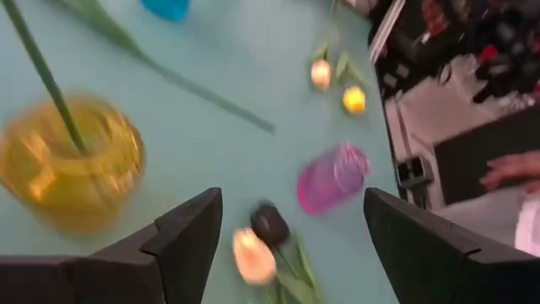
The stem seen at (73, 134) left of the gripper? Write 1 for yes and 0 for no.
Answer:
1
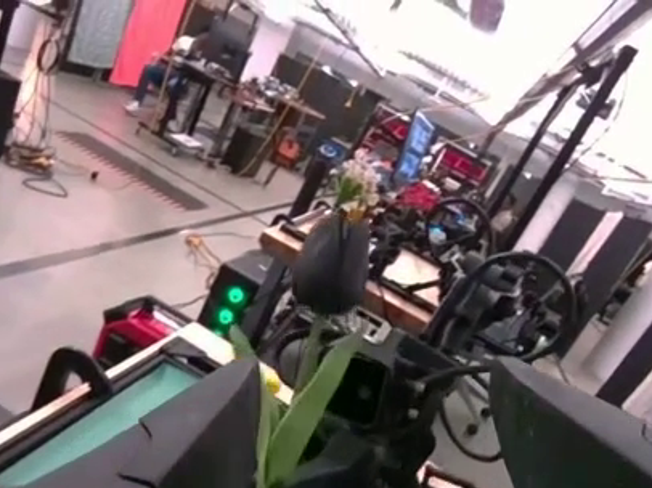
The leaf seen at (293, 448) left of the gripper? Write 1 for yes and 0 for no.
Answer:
1
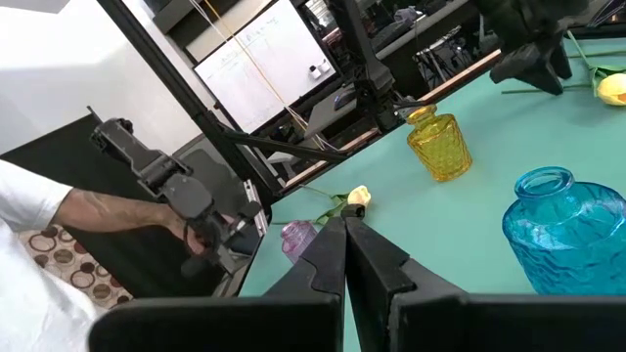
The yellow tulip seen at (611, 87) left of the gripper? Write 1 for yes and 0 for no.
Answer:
0
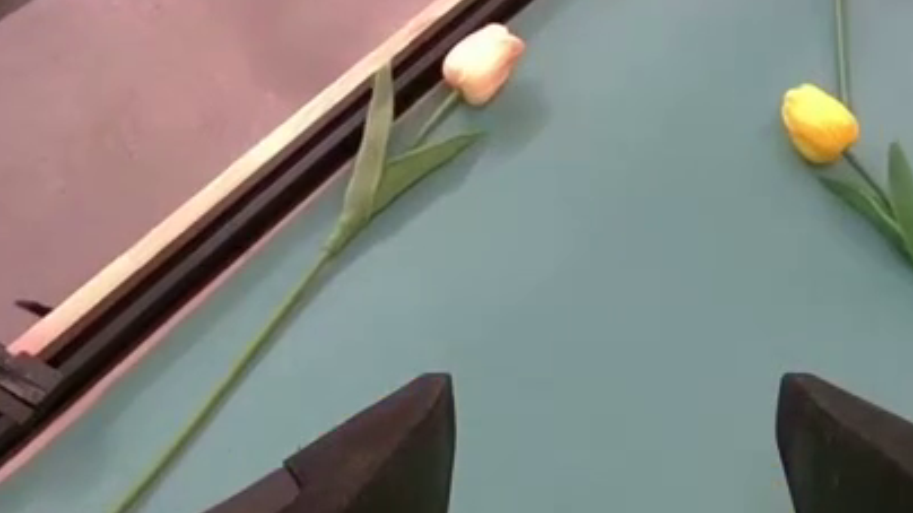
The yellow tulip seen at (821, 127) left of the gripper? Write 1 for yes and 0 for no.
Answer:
0
